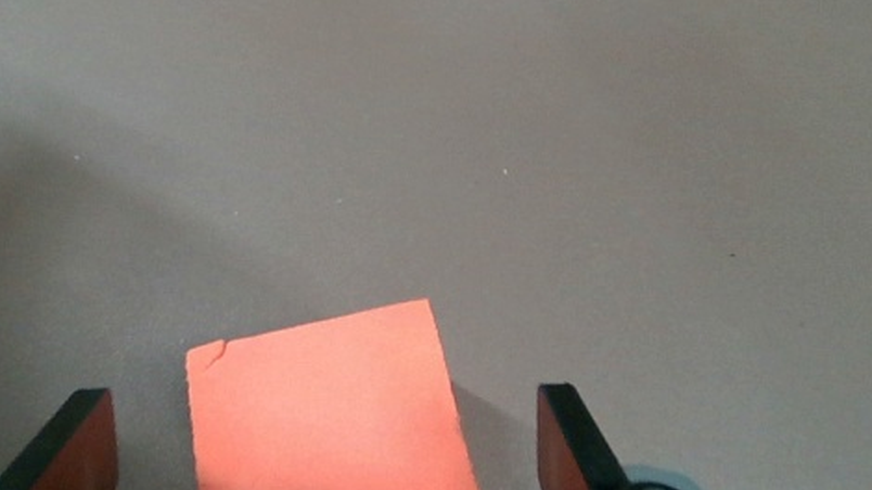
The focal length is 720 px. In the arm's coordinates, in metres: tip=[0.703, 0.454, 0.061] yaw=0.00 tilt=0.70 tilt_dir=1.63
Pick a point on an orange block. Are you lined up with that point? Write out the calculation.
Orange block: pixel (336, 476)
Where the gripper would land if it went straight down: (330, 407)
Gap right in the picture ≈ 0.002 m
Gap up in the picture ≈ -0.014 m
Picture right, in the arm's axes = (cos(yaw), sin(yaw)) = (cos(0.00), sin(0.00)) = (1.000, 0.000)
Picture up, in the arm's axes = (-sin(yaw), cos(yaw)) = (0.000, 1.000)
Move = gap right × picture right + gap up × picture up = 0.002 × (1.000, 0.000) + (-0.014) × (0.000, 1.000) = (0.002, -0.014) m
Goal = tip + move = (0.703, 0.454) + (0.002, -0.014) = (0.705, 0.440) m
Length of the move = √(0.002² + (-0.014)²) = 0.014 m
Lined up (within 0.02 m)? 0.014 < 0.02, so yes
